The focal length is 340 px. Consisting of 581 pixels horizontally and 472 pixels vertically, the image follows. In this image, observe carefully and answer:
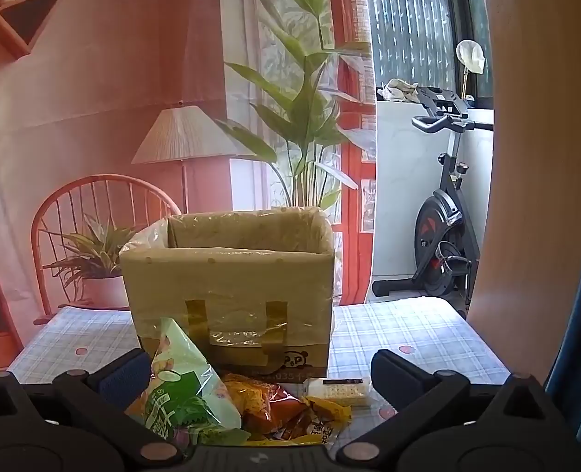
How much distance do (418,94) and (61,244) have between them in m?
1.454

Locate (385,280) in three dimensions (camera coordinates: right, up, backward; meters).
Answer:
(0.515, -0.232, -1.811)

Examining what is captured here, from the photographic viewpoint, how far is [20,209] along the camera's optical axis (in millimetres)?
625

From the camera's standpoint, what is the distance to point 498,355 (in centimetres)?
54.5

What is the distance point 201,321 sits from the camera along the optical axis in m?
0.456

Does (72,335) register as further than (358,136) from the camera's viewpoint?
No

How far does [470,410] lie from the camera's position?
0.250 ft

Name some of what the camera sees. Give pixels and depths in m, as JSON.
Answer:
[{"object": "exercise bike", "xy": [443, 219], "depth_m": 1.437}, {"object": "white biscuit pack", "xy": [339, 390], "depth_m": 0.450}, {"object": "tablecloth", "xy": [410, 330], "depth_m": 0.618}, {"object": "red-orange packet", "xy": [262, 404], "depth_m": 0.367}, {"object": "green chip bag", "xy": [184, 399], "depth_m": 0.282}, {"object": "open cardboard box", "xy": [230, 293], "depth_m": 0.442}]

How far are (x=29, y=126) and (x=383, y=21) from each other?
1.906 meters

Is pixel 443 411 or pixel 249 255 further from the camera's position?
pixel 249 255

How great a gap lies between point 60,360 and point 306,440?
478 millimetres

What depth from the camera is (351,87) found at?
2.618 ft

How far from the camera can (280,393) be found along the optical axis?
1.388 feet

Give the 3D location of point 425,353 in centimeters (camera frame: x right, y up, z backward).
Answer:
(24.1, -19.9, -54.6)

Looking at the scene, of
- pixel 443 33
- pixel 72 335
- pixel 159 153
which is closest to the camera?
pixel 72 335

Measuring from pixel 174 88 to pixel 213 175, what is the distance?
0.221 meters

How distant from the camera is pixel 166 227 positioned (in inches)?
23.58

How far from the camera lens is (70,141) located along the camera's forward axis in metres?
0.630
